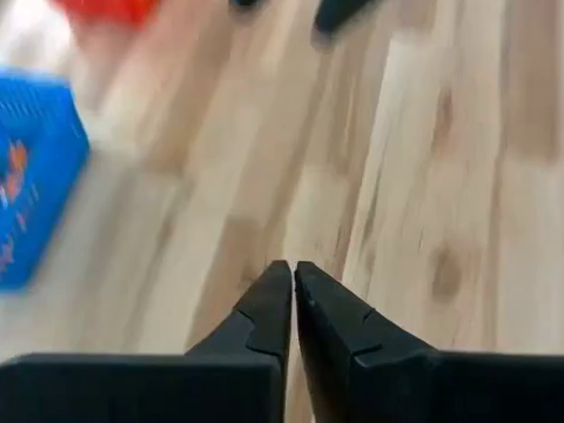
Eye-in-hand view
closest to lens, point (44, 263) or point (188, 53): Point (44, 263)
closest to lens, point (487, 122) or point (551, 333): Point (551, 333)
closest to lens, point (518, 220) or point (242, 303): Point (242, 303)
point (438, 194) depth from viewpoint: 27.4 cm
